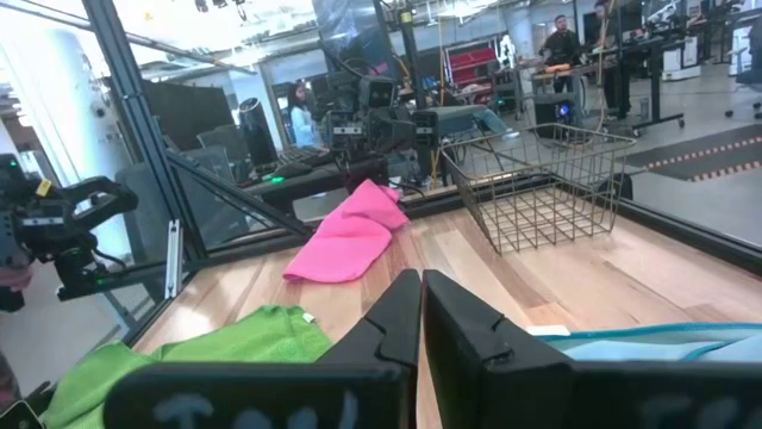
Prompt: Relative to the claw's center line in the wrist camera, how far up or down is the green towel @ (270, 337), in cm?
Response: Shift 23.3cm down to line up.

Prompt: In 3D, how far are the fingertips from the white tag @ (549, 329), in cm?
Response: It's 30.1cm.

Prompt: Q: lateral offset of the green towel @ (270, 337) from the end effector's fingertips. Measure in cm.
Response: Roughly 14.1cm left.

Prompt: In the direction the gripper is pointing, how far off is the green towel @ (270, 337), in cm?
Response: Still 27.5cm.

